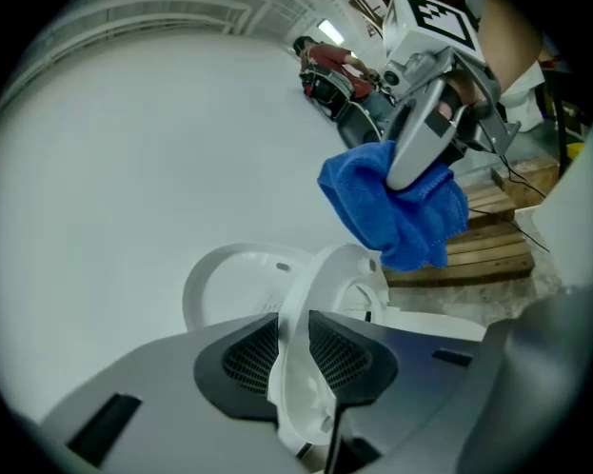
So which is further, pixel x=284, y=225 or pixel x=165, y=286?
pixel x=284, y=225

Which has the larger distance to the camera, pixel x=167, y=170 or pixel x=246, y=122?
pixel x=246, y=122

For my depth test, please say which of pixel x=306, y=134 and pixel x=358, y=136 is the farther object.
pixel x=358, y=136

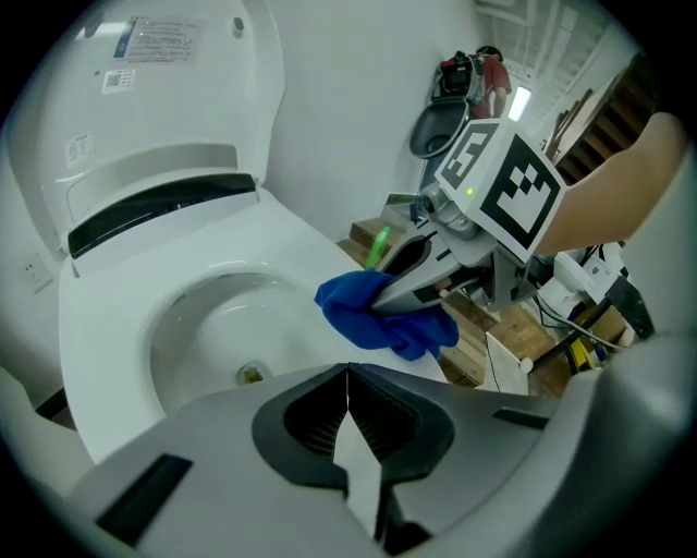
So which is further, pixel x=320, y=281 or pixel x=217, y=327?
pixel x=217, y=327

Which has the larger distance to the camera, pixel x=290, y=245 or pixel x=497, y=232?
pixel x=290, y=245

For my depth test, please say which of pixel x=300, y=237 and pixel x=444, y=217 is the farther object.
pixel x=300, y=237

